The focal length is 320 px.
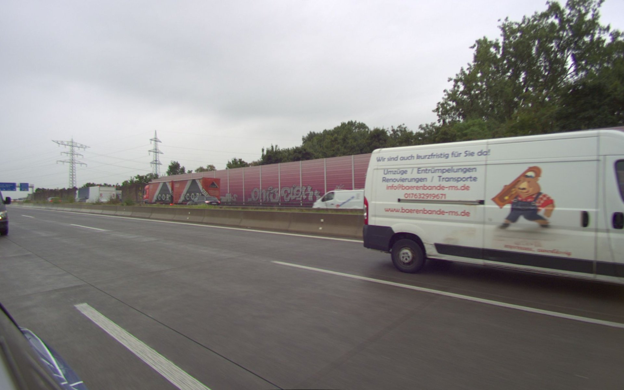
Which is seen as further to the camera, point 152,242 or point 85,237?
point 85,237

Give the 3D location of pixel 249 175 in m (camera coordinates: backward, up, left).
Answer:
(-48.56, 2.62, 8.70)

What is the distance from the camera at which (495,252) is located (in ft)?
16.6

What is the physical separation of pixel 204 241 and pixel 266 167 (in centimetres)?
3524

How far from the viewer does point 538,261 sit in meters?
4.89

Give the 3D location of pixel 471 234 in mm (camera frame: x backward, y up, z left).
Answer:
(-5499, -676, -2789)

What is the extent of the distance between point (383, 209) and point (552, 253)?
280 centimetres

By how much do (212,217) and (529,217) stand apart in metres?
15.9

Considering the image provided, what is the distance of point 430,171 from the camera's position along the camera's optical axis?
6.02m

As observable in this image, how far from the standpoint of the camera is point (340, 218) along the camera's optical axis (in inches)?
287

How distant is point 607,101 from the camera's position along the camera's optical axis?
80.0 feet

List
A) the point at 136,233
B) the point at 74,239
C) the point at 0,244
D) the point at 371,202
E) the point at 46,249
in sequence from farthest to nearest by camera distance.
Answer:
the point at 136,233, the point at 74,239, the point at 0,244, the point at 46,249, the point at 371,202

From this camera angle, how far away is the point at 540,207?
496cm

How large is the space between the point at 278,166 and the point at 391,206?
38.3 metres

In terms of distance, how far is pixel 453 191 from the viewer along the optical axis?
576cm

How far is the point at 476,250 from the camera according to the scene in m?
5.43

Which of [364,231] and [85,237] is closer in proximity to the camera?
[364,231]

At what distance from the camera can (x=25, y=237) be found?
13.2 m

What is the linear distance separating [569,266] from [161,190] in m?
50.5

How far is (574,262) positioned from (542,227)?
0.59 meters

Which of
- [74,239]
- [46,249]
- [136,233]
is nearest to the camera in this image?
[46,249]

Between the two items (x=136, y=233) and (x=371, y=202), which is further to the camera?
(x=136, y=233)

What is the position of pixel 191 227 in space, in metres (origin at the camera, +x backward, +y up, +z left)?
(-17.13, -1.70, 6.10)
